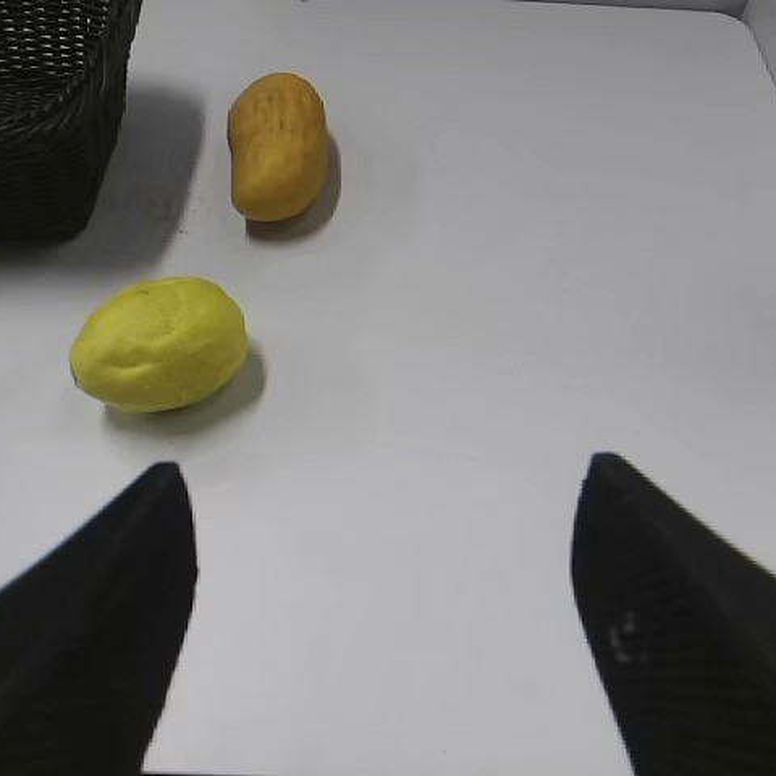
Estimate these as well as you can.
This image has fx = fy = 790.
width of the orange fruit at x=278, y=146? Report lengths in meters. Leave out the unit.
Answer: 0.062
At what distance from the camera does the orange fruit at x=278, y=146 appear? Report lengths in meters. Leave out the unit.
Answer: 0.468
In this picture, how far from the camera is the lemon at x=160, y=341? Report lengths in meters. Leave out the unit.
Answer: 0.365
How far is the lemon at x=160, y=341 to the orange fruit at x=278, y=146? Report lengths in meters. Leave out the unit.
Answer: 0.161
